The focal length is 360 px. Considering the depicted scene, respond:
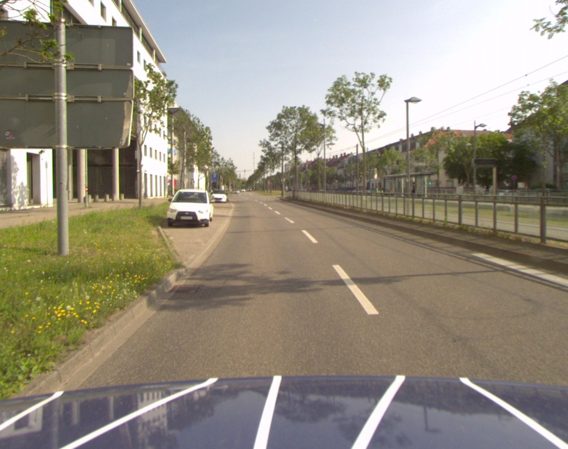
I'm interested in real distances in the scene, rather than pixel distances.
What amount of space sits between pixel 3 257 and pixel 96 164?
40249 millimetres

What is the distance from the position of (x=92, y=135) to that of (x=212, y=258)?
156 inches

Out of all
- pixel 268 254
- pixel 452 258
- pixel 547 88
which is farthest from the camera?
pixel 547 88

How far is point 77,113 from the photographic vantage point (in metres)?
7.06

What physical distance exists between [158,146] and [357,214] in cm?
3861

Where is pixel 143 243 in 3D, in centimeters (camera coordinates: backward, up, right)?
(-1070, -53, -414)

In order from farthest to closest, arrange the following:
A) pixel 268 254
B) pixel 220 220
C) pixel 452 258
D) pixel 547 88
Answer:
pixel 547 88, pixel 220 220, pixel 268 254, pixel 452 258

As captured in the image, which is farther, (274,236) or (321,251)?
(274,236)

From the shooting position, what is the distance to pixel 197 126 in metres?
29.1

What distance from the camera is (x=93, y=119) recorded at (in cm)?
715

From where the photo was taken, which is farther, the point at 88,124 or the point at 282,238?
the point at 282,238

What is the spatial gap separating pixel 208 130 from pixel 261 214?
36.4 feet

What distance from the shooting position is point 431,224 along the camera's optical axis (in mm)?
12352

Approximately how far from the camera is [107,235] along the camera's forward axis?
427 inches

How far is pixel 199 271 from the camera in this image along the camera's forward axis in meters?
7.95

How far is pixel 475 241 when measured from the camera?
920 centimetres

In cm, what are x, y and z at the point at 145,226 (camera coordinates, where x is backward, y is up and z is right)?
(-1406, -4, -540)

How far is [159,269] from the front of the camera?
282 inches

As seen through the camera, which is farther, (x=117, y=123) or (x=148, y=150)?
(x=148, y=150)

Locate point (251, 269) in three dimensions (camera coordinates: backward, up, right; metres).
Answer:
(-7.91, -0.94, -0.71)

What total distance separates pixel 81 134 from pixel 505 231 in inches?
432

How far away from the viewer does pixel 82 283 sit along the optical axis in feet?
17.9

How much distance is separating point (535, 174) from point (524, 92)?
44.6 metres
